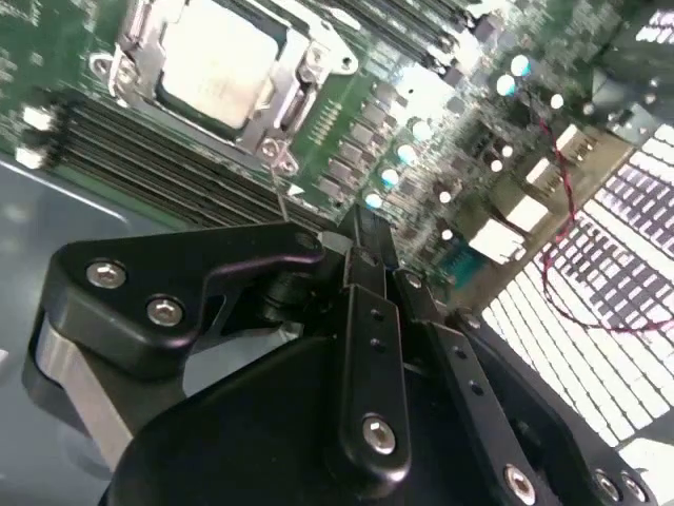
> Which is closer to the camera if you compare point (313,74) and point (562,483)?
point (562,483)
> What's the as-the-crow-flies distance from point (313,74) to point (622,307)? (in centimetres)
around 15.4 cm
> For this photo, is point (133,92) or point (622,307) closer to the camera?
point (622,307)
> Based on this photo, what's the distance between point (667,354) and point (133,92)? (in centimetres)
around 23.1 cm
